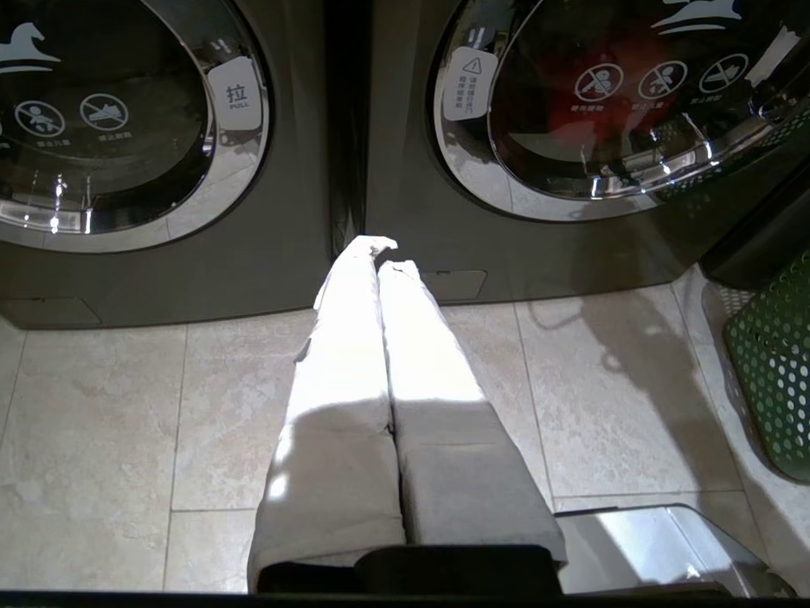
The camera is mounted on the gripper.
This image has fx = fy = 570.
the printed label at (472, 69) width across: 56 mm.
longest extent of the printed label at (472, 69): 89 mm.
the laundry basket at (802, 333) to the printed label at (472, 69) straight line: 717 mm.
